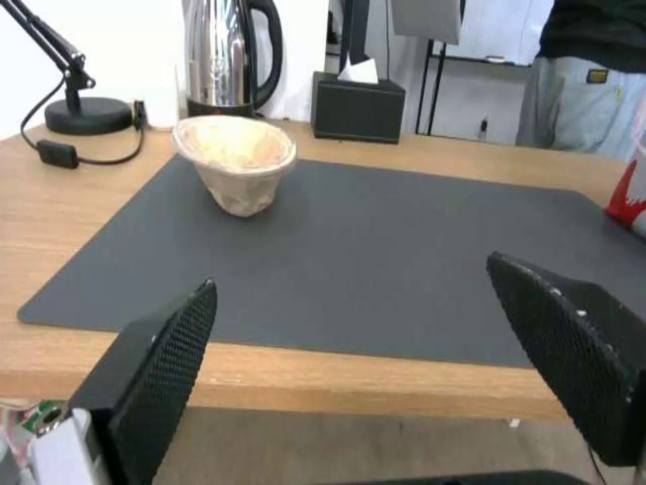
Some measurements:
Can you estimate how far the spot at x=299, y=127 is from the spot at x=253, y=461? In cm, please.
77.8 cm
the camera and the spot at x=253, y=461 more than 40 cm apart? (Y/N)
Y
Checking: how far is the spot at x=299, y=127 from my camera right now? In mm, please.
771 mm
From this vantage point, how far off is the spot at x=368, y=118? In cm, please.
72.5 cm
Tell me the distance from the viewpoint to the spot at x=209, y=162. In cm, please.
35.5 cm
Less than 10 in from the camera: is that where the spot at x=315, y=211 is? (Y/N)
N
